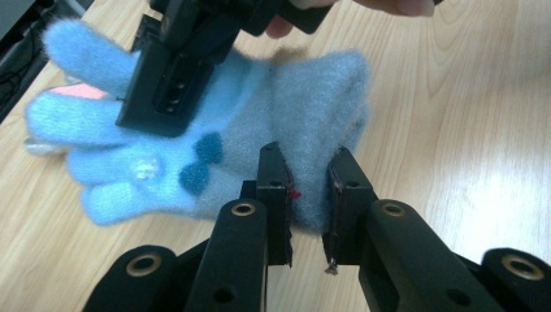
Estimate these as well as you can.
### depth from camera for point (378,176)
0.203 meters

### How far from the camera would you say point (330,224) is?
0.084 meters

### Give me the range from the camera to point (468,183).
0.185 meters

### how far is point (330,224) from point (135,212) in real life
0.082 meters

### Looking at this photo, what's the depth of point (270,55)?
0.278 meters

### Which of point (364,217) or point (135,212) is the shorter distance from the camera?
point (364,217)

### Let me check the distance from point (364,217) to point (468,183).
0.151 meters

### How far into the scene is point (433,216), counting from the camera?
0.183 meters

